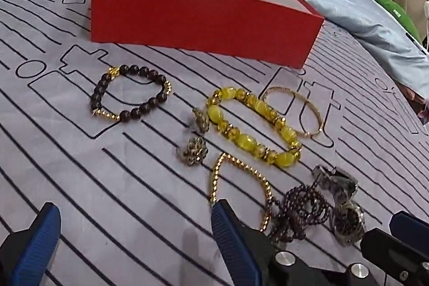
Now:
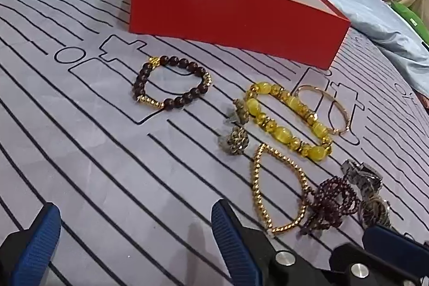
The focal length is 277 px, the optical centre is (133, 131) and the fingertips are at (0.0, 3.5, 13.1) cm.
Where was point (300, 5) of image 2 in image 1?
[268, 4]
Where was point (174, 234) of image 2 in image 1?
[126, 250]
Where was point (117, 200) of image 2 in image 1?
[70, 217]
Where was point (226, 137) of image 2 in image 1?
[183, 148]
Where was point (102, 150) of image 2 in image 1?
[57, 167]
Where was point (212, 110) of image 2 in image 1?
[172, 120]
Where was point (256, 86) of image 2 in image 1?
[220, 92]
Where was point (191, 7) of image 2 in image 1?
[155, 12]
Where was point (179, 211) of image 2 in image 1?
[131, 227]
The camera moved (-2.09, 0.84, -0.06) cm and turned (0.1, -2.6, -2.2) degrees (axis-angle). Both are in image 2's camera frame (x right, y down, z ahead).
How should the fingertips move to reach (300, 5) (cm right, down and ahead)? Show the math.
In image 1: (268, 4)
Lens distortion: too large to triangulate
Estimated depth: about 20.3 cm
Right of the camera: about 15.5 cm
Down from the camera: about -11.7 cm
From the fingertips = (right, down, depth) - fingertips = (15.5, -11.7, 20.3) - (0.0, 3.5, 13.1) = (15.5, -15.2, 7.2) cm
Would the fingertips close on that exact spot? no
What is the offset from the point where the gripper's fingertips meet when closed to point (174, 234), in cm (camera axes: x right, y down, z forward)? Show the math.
In image 1: (126, 250)
Lens distortion: too large to triangulate
Estimated depth: about 13.2 cm
Right of the camera: about 2.1 cm
Down from the camera: about 5.2 cm
From the fingertips = (right, down, depth) - fingertips = (2.1, 5.2, 13.2) - (0.0, 3.5, 13.1) = (2.1, 1.7, 0.1) cm
Would the fingertips close on that exact spot? maybe
